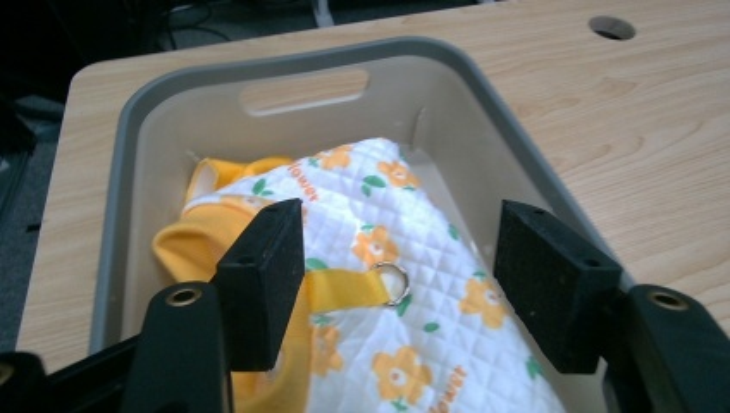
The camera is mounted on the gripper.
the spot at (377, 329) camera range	0.19 meters
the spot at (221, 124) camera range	0.23 meters
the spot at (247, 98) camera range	0.23 meters
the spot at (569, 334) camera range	0.07 meters
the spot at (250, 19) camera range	1.56 meters
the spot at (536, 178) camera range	0.18 meters
